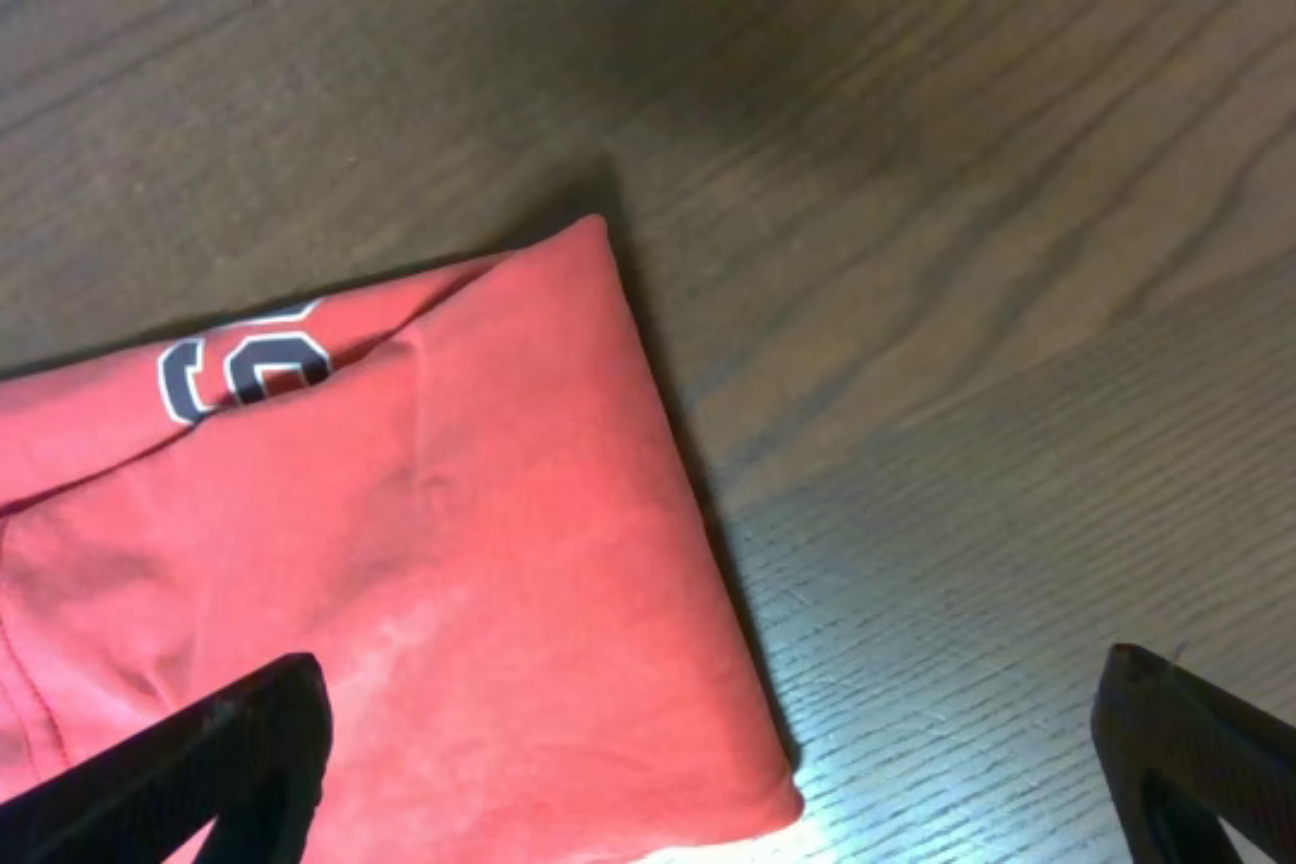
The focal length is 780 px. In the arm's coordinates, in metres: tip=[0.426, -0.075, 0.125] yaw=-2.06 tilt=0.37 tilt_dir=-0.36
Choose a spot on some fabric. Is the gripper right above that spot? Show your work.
Fabric: pixel (421, 519)
Going straight down, the gripper lands at: (730, 518)
Error right in the picture ≈ -0.078 m
Error up in the picture ≈ 0.005 m
Picture right, in the arm's axes = (cos(yaw), sin(yaw)) = (cos(-2.06), sin(-2.06)) = (-0.470, -0.883)
Picture up, in the arm's axes = (-sin(yaw), cos(yaw)) = (0.883, -0.470)
Move = error right × picture right + error up × picture up = -0.078 × (-0.470, -0.883) + 0.005 × (0.883, -0.470) = (0.041, 0.067) m
Target = tip + move = (0.426, -0.075) + (0.041, 0.067) = (0.467, -0.008) m
Distance to move = √(0.041² + 0.067²) = 0.079 m
Lined up (within 0.02 m)? 0.079 ≥ 0.02, so no
